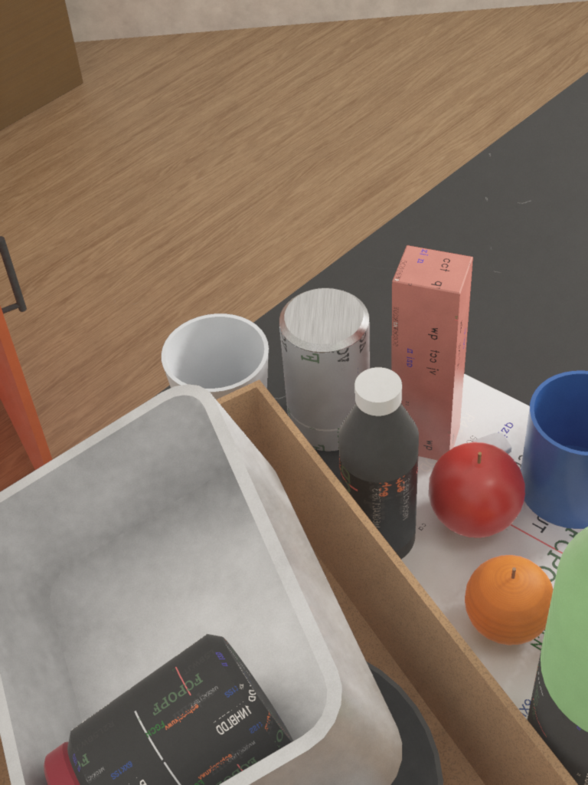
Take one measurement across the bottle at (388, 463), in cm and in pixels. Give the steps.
Actual span ~ 5.2 cm
Edge pixels: (339, 463), (417, 463)
Span in the image = 417 - 339 = 78 px
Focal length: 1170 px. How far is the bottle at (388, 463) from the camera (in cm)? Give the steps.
Depth = focal length * actual span / span in the image = 1170 * 5.2 / 78 = 78.0 cm
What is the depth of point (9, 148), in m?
2.699
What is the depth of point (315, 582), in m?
0.658
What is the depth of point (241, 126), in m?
2.705
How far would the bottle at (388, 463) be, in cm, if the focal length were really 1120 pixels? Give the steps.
Depth = focal length * actual span / span in the image = 1120 * 5.2 / 78 = 74.7 cm
